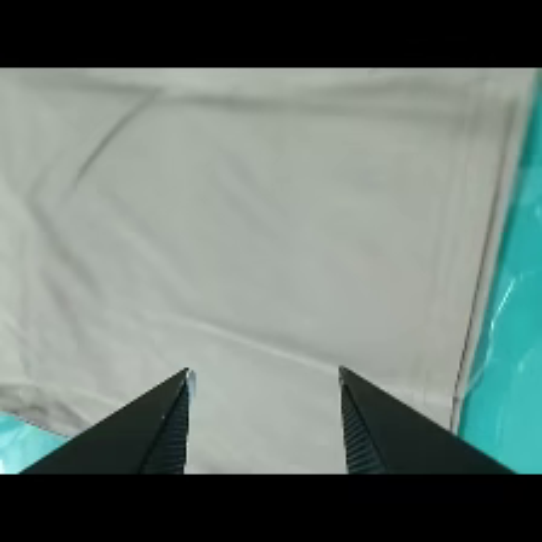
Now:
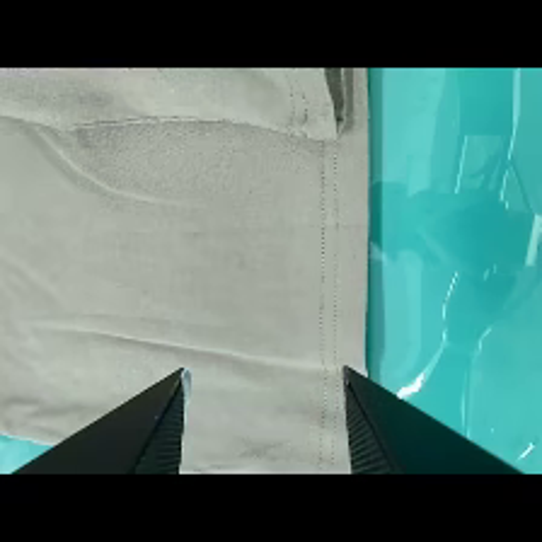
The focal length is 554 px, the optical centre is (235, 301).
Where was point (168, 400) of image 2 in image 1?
on the gripper
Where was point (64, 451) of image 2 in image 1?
on the gripper
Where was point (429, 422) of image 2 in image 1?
on the gripper
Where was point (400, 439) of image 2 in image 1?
on the gripper
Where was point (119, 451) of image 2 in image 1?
on the gripper
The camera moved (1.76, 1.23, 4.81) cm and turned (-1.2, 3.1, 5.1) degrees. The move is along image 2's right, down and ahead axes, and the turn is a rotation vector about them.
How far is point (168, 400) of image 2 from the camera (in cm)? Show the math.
Match in image 1: it moves with the camera, so can't triangulate
Depth by eye ≈ 14.1 cm
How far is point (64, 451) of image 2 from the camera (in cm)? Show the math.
Match in image 1: it moves with the camera, so can't triangulate
Depth by eye ≈ 11.0 cm
